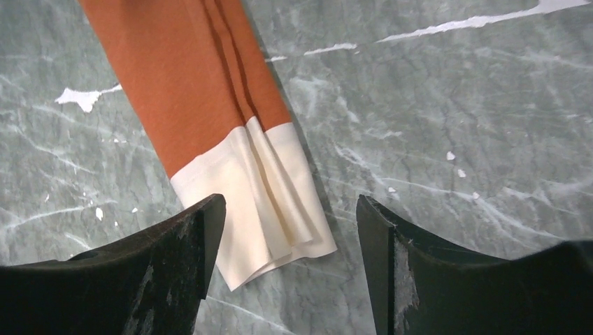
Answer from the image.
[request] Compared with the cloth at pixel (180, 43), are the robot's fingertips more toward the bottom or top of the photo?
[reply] bottom
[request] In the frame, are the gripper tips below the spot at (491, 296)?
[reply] no
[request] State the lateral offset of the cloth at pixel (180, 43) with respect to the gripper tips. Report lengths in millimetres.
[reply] left: 68mm
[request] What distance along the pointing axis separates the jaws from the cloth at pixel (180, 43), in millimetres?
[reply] 92mm
